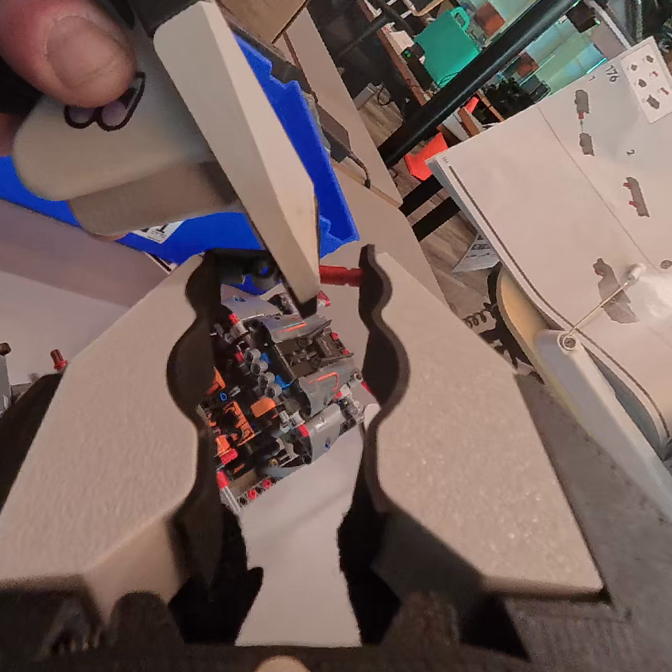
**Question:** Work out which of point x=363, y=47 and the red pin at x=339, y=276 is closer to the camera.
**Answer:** red pin at x=339, y=276

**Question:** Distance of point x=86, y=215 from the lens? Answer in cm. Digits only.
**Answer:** 15.0

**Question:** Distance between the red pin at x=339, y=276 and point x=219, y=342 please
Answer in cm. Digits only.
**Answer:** 22.4

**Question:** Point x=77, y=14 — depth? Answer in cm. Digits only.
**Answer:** 10.6

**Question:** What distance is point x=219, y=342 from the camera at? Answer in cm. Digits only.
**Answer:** 34.8

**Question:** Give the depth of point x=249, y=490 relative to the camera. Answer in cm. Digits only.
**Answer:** 33.5

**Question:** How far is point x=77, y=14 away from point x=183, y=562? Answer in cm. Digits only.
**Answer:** 10.7

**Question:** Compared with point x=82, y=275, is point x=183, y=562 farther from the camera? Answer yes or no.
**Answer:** no

